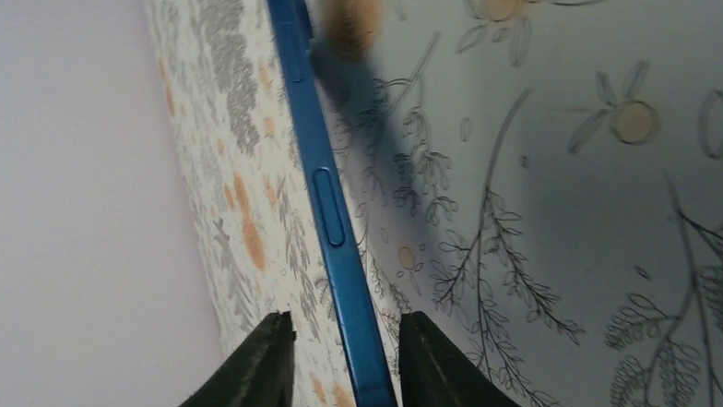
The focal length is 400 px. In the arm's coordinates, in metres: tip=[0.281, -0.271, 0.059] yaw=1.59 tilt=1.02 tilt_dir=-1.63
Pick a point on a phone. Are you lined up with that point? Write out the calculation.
Phone: at (328, 209)
Going straight down, the gripper lands at: (487, 270)
Error right in the picture ~ -0.003 m
Error up in the picture ~ 0.032 m
Picture right, in the arm's axes = (cos(yaw), sin(yaw)) = (cos(1.59), sin(1.59)) = (-0.019, 1.000)
Picture up, in the arm's axes = (-sin(yaw), cos(yaw)) = (-1.000, -0.019)
Move = error right * picture right + error up * picture up = -0.003 * (-0.019, 1.000) + 0.032 * (-1.000, -0.019) = (-0.032, -0.004) m
Target = tip + move = (0.281, -0.271) + (-0.032, -0.004) = (0.249, -0.275) m
Distance to move = sqrt((-0.032)**2 + (-0.004)**2) = 0.032 m
Lined up (within 0.02 m)? 0.032 >= 0.02, so no
